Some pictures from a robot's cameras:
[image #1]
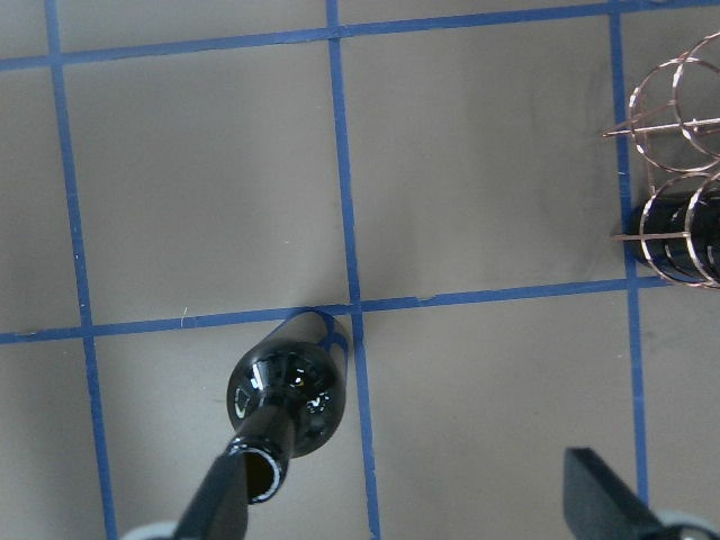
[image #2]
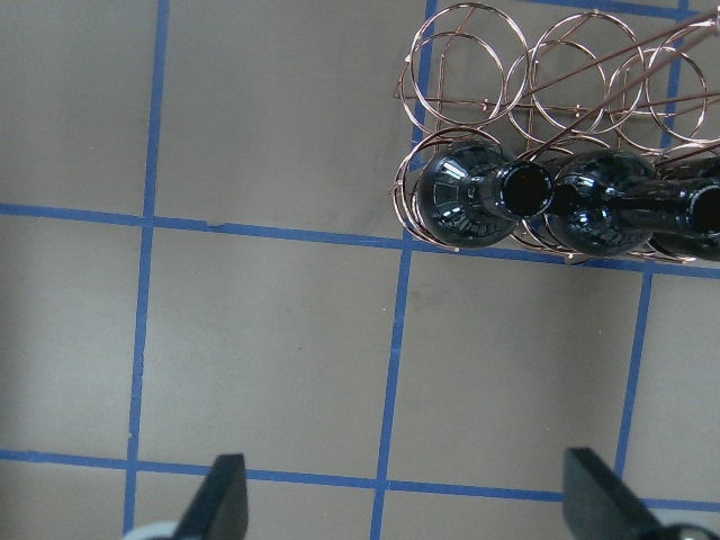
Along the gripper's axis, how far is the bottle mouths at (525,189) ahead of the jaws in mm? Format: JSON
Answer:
{"estimate_mm": 91}
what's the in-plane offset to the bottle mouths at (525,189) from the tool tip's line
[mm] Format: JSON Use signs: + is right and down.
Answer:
{"right_mm": 64, "down_mm": -88}
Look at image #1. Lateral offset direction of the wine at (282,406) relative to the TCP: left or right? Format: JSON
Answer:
{"estimate": "left"}
